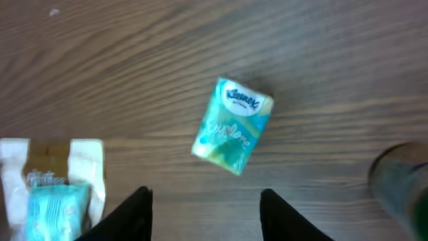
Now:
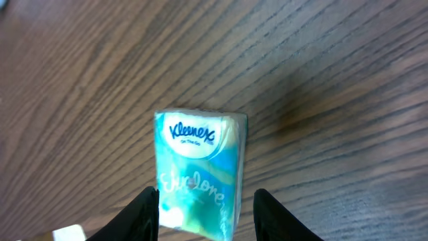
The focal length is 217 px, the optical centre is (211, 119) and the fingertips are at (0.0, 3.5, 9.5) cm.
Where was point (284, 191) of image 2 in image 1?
[278, 154]
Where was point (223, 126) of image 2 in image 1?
[265, 101]
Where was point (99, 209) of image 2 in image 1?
[127, 133]
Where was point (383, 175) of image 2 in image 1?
[338, 159]
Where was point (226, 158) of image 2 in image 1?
[259, 121]
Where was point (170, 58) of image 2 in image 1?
[235, 43]
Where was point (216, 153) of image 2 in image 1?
[254, 116]
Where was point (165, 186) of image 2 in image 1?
[209, 127]
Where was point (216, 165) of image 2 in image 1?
[251, 123]
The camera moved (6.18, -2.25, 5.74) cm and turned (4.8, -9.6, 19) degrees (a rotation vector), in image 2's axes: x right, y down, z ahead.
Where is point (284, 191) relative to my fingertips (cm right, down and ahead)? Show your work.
In image 1: (278, 154)
Lens distortion: small
Without the rotation = (278, 154) rotated by (-4.8, 9.6, -19) degrees = (333, 144)
Disparity in x = 333 - 284 = 49 px
Pixels from centre = 333 - 211 = 122 px
Depth = (focal length * move right - pixels from centre * move ahead) / disparity = (217 * 6.18 - 122 * 5.74) / 49 = (1341.06 - 700.28) / 49 = 640.78 / 49 = 13.1 cm
Right of the camera = (x - centre x) * depth / focal length = (284 - 211) * 13.1 / 217 = 4.4 cm
Down from the camera = (y - centre y) * depth / focal length = (191 - 119) * 13.1 / 217 = 4.3 cm
Offset = (right, down, depth) - fingertips = (4.4, 4.3, 13.1) - (0.0, 3.5, 9.5) = (4.4, 0.8, 3.6) cm
If I closed now, would that point be between the fingertips? no
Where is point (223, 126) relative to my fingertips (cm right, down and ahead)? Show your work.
In image 1: (265, 101)
Lens distortion: small
Without the rotation = (265, 101) rotated by (-4.8, 9.6, -19) degrees = (298, 95)
Disparity in x = 298 - 223 = 75 px
Pixels from centre = 298 - 211 = 87 px
Depth = (focal length * move right - pixels from centre * move ahead) / disparity = (217 * 6.18 - 87 * 5.74) / 75 = (1341.06 - 499.38) / 75 = 841.68 / 75 = 11.2 cm
Right of the camera = (x - centre x) * depth / focal length = (223 - 211) * 11.2 / 217 = 0.6 cm
Down from the camera = (y - centre y) * depth / focal length = (126 - 119) * 11.2 / 217 = 0.4 cm
Offset = (right, down, depth) - fingertips = (0.6, 0.4, 11.2) - (0.0, 3.5, 9.5) = (0.6, -3.1, 1.7) cm
If I closed now, would that point be between the fingertips? no
